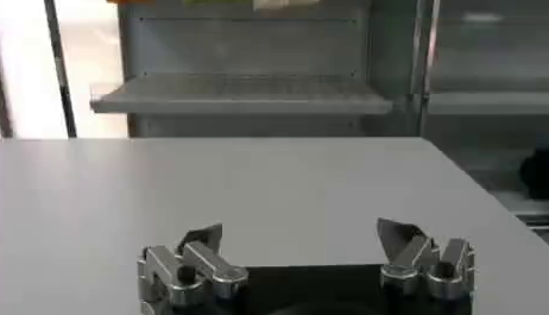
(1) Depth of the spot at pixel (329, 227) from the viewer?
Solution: 15.9 in
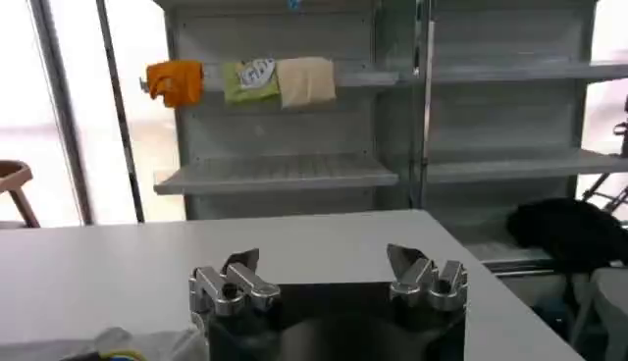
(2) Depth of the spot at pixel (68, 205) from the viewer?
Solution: 73.4 in
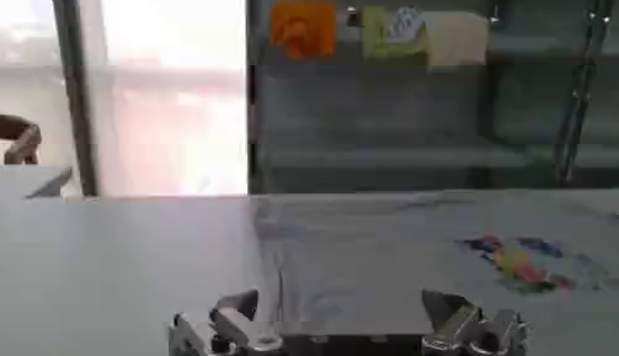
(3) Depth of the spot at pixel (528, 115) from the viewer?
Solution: 61.9 in
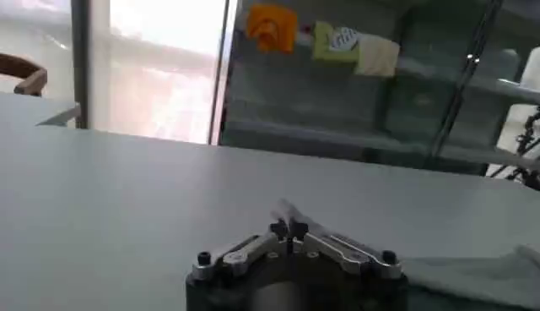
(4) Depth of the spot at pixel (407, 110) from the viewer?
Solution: 55.8 in
